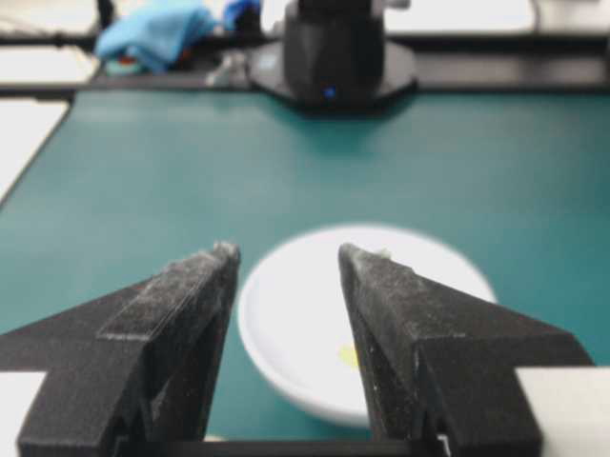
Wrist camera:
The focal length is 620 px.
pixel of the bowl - [305, 325]
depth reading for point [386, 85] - 72.0 centimeters
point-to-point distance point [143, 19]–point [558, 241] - 53.5 centimeters
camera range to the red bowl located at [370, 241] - no red bowl visible
